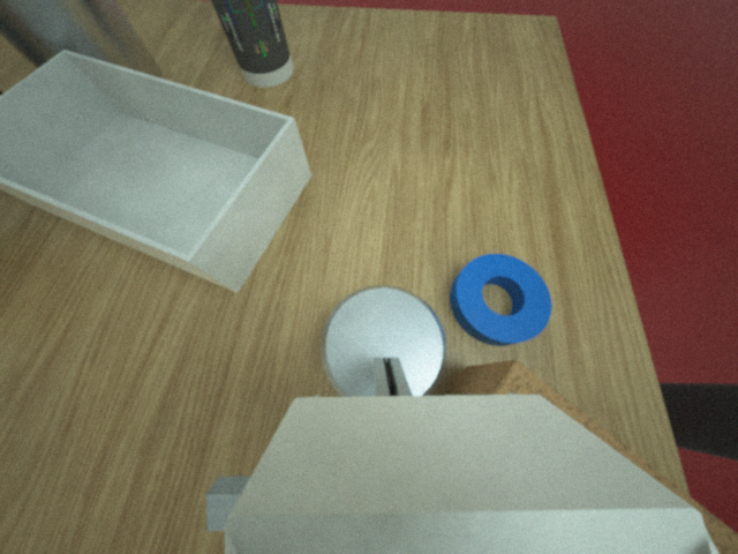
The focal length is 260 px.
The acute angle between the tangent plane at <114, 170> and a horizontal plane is 0 degrees.
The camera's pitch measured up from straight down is 22 degrees.
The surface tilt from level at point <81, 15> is 89 degrees.
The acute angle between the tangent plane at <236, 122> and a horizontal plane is 90 degrees.
